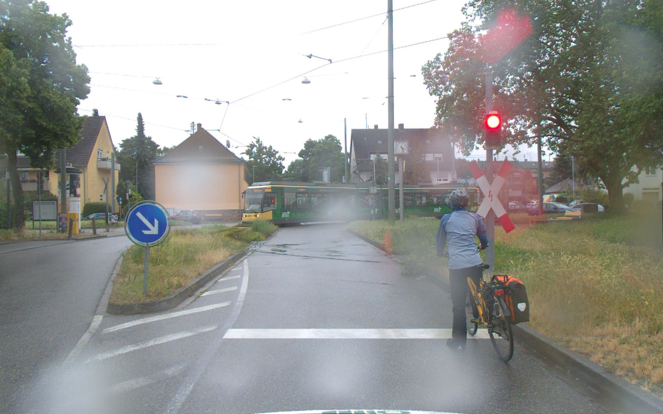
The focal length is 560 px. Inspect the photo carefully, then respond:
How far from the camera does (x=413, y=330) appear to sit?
6695 millimetres

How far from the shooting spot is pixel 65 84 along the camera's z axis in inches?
1194

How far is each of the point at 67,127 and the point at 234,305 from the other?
2344 cm

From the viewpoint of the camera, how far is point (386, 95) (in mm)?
26496

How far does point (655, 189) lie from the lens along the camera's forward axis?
244 feet

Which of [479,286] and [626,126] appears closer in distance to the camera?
[479,286]

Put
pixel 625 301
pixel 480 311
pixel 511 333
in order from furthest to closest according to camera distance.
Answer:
pixel 625 301, pixel 480 311, pixel 511 333

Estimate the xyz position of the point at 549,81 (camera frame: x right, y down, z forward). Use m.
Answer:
(11.90, -6.51, 31.26)

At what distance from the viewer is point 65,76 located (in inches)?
1198

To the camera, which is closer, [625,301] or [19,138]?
[625,301]

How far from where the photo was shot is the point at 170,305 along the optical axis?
27.5 ft

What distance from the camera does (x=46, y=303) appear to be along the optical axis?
8.08 metres

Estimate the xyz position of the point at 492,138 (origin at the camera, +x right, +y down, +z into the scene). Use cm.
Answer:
(1037, -411, 3721)

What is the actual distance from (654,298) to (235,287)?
6.71 meters

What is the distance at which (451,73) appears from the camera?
9.73m

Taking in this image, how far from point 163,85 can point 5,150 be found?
10705mm

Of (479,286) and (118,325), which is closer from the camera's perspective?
(479,286)

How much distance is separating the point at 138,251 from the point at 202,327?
17.0ft

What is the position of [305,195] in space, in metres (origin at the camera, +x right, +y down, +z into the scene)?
(-2.45, -0.64, 43.98)

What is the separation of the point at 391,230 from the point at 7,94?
16.4 meters

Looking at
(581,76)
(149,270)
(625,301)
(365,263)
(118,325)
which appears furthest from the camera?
(581,76)

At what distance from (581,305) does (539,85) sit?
102 feet

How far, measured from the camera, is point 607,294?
684 cm
